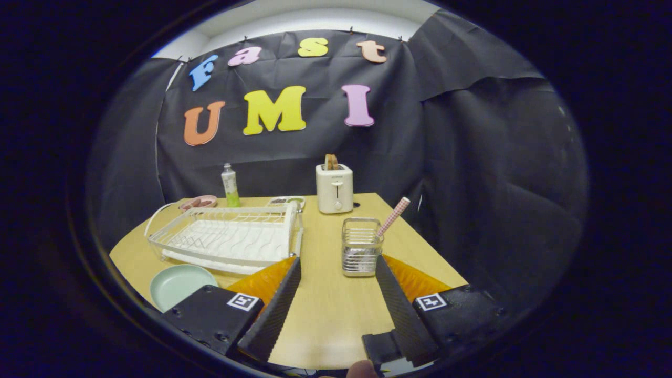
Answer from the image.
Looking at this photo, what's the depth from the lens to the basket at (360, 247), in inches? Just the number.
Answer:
10.2
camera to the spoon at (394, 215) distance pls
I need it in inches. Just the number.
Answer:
10.1
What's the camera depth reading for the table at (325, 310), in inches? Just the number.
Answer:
7.6
